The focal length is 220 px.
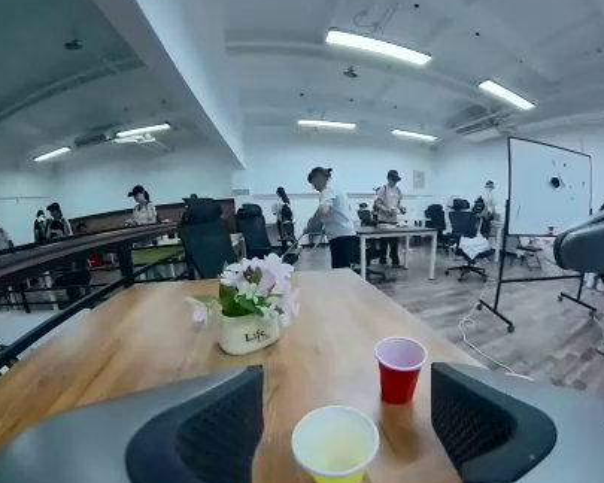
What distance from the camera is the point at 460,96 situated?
138.13 inches

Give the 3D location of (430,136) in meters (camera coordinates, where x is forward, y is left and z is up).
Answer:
(5.157, -3.293, 2.921)

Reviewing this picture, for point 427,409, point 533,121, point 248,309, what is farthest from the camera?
point 533,121

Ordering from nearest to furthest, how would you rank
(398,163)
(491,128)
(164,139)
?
(491,128) → (164,139) → (398,163)

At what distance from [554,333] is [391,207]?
2706mm

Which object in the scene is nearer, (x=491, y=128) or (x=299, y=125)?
(x=491, y=128)

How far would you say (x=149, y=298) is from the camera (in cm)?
76.1

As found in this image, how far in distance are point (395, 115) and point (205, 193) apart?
514.1 cm

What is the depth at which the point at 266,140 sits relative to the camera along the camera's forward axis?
5651mm

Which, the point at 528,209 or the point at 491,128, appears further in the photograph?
the point at 491,128

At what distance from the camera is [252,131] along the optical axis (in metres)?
5.585

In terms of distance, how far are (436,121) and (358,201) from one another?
3.060 meters

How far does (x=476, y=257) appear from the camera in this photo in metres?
2.715

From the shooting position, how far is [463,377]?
0.181 feet

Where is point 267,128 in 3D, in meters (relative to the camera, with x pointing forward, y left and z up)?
(5.619, 0.939, 2.875)

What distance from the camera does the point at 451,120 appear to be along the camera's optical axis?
15.550 feet

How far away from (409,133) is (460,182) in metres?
1.873

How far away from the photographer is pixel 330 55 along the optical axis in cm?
307.4

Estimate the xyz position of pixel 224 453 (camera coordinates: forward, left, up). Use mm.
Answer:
(52, 27, -64)

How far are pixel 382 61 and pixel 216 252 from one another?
12.677 ft

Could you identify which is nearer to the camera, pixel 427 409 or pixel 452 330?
pixel 427 409

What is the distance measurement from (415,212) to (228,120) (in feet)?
16.760

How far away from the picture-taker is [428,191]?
580.4 centimetres
